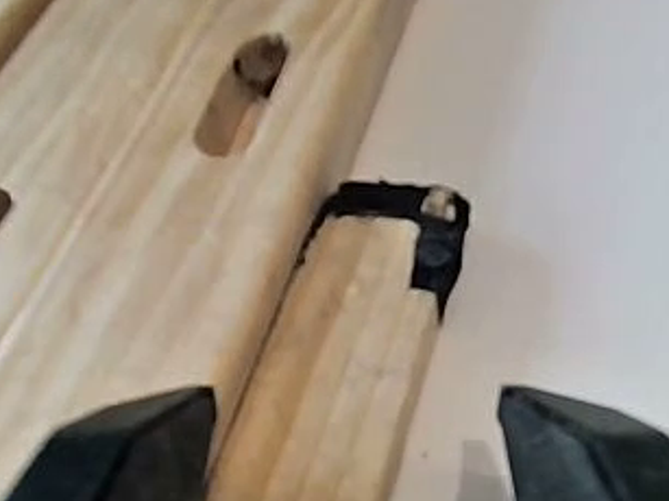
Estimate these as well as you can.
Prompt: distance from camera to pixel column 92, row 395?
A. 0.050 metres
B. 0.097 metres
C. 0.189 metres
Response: B

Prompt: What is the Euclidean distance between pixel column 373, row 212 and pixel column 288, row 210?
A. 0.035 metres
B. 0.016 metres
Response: B

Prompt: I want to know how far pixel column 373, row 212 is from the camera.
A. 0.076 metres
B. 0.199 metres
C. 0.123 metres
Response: C

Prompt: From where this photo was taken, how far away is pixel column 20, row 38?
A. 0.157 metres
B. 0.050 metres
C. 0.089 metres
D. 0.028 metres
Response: A

